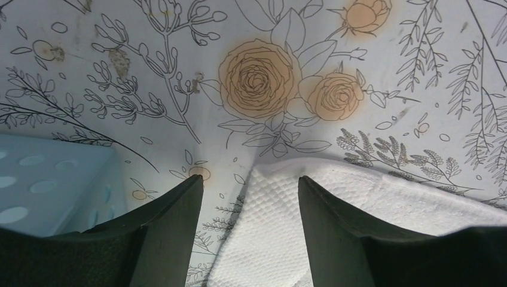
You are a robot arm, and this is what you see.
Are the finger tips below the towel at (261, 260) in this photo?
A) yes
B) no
B)
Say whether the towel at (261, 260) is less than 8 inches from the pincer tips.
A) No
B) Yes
B)
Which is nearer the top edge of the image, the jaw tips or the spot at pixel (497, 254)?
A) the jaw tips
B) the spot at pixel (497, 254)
A)
